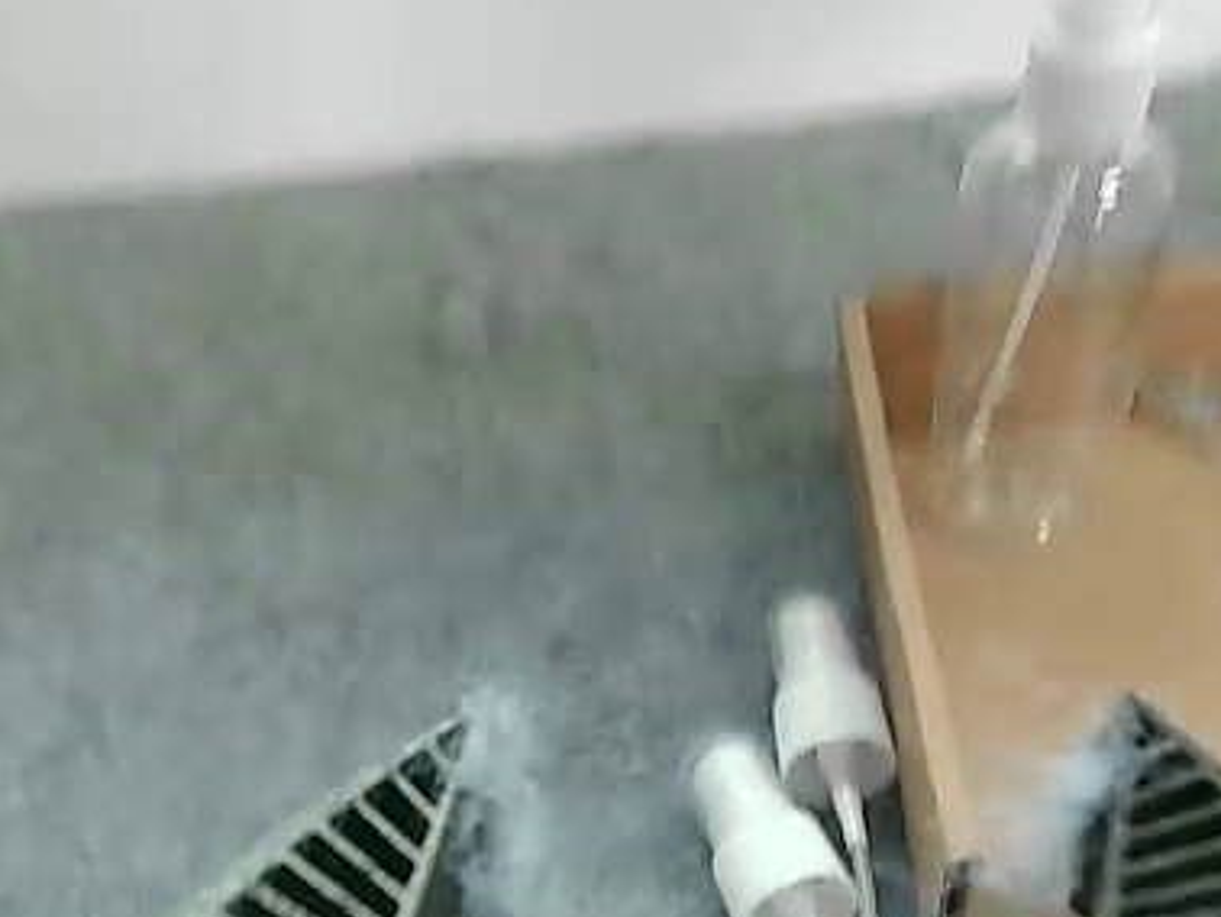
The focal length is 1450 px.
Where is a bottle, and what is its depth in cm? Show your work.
Position in the image: (1070, 179)
Edge pixels: (960, 186), (1166, 225)
Size in the image = √((1166 - 960)² + (225 - 186)²) = 210 px
Physical size ≈ 4.0 cm
Distance = focal length × physical size / size in the image = 1450 × 4.0 / 210 = 27.6 cm
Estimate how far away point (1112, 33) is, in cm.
25.4
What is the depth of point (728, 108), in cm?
45.6
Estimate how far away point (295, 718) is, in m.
0.32
